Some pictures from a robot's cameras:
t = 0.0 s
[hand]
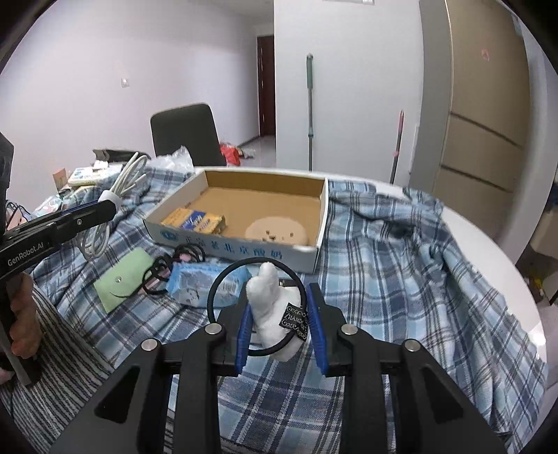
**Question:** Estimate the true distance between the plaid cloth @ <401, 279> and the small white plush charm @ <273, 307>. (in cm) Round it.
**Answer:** 18 centimetres

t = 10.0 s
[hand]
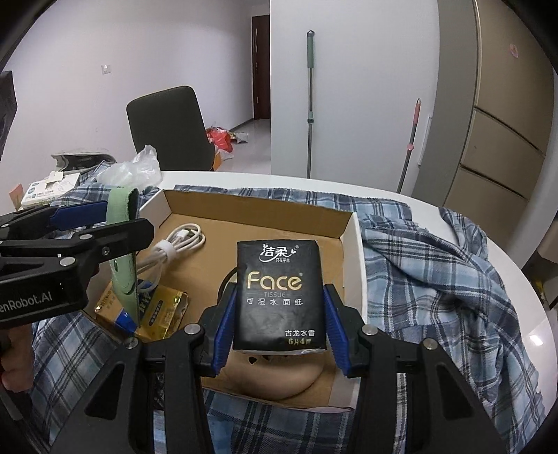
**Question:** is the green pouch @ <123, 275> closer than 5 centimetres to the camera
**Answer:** no

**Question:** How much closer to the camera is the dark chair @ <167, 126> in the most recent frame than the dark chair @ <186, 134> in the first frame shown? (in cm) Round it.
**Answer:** 18 centimetres

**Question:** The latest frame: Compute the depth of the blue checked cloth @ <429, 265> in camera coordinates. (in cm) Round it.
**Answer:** 18 centimetres

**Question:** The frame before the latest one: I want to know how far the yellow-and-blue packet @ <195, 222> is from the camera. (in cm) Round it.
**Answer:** 29 centimetres

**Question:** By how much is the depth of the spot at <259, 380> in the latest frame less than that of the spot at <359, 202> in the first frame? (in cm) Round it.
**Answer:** 22 centimetres

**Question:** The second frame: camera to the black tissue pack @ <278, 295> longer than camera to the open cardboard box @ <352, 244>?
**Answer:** no

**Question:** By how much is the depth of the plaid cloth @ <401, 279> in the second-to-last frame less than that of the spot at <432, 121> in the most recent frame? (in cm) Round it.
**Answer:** 63 centimetres

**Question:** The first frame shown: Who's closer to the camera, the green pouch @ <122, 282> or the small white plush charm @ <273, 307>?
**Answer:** the small white plush charm

